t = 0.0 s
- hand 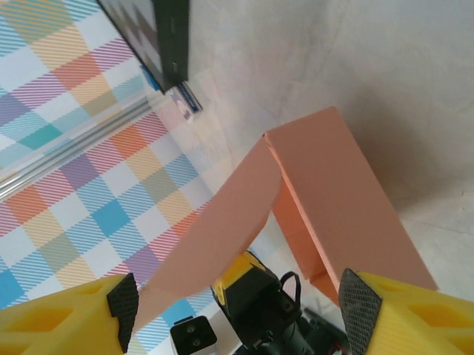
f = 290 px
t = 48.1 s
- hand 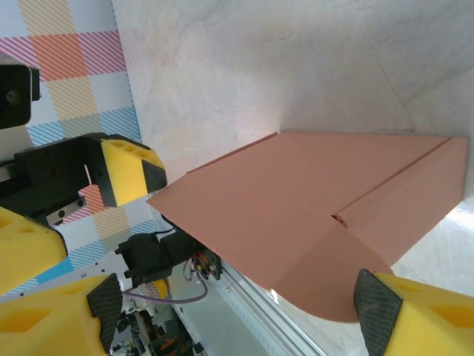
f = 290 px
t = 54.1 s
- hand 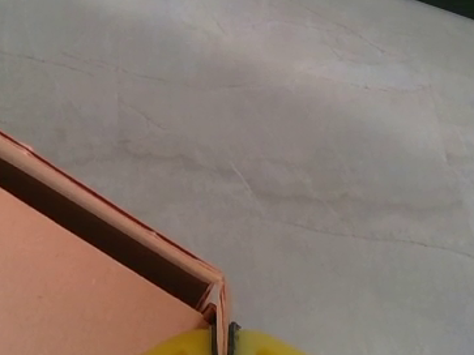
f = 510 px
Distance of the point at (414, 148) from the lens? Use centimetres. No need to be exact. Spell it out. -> twenty-four centimetres
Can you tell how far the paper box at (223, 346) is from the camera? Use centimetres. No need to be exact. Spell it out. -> eight centimetres
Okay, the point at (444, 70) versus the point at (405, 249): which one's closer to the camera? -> the point at (405, 249)
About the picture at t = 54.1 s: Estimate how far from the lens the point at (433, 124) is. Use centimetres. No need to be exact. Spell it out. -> twenty-four centimetres
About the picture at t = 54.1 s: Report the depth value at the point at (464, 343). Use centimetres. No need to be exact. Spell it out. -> twenty-one centimetres
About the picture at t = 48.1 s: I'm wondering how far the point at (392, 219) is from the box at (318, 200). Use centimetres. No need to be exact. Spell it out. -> three centimetres
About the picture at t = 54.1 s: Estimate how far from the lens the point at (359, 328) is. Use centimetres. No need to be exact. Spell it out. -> twenty-one centimetres
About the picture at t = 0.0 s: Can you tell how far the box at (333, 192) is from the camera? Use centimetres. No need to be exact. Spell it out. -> fifteen centimetres
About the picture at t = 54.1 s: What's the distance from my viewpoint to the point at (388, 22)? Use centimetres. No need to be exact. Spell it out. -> twenty-six centimetres
